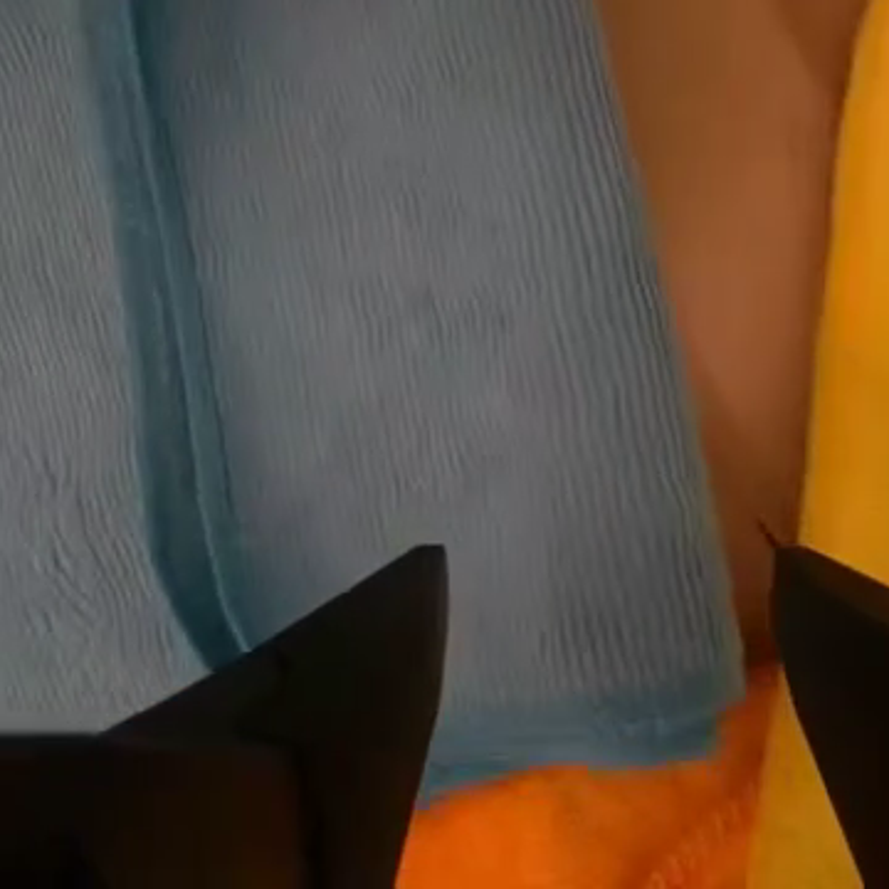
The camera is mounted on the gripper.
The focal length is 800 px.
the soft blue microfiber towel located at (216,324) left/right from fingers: 8 cm to the left
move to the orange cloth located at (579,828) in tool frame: 1 cm to the left, 5 cm down and 1 cm forward
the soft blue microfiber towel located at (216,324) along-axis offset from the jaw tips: 6 cm
